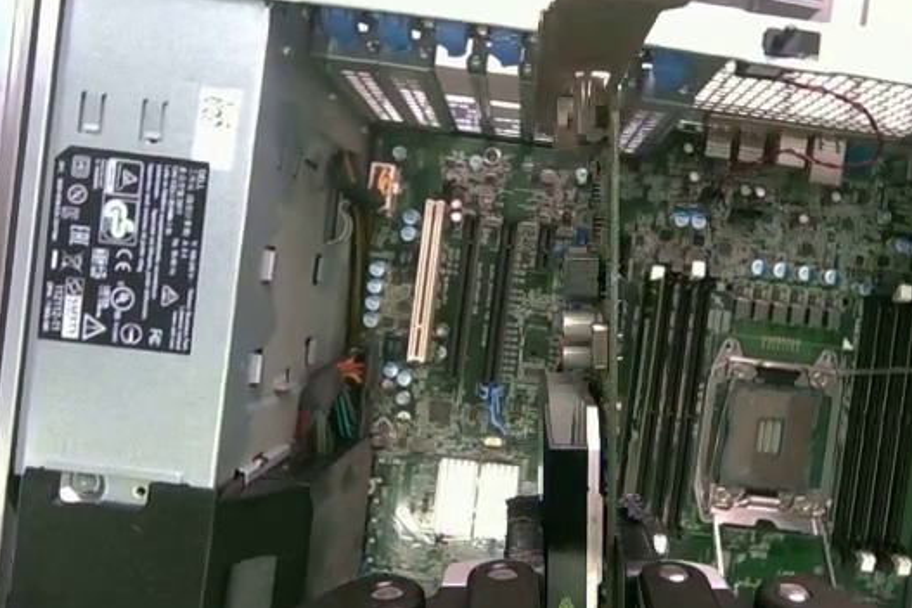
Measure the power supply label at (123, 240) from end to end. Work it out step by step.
Physical size ≈ 6.4 cm
Edges: (113, 345), (133, 154)
Apparent size = √((133 − 113)² + (345 − 154)²) = 192 px
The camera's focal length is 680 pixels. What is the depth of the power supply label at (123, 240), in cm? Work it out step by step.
Distance = focal length × physical size ÷ apparent size = 680 × 6.4 ÷ 192 = 22.7 cm
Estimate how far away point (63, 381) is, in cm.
22.5
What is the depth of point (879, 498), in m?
0.378
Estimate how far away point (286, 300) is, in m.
0.278
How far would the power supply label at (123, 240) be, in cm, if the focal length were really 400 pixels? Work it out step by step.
Distance = focal length × physical size ÷ apparent size = 400 × 6.4 ÷ 192 = 13.3 cm
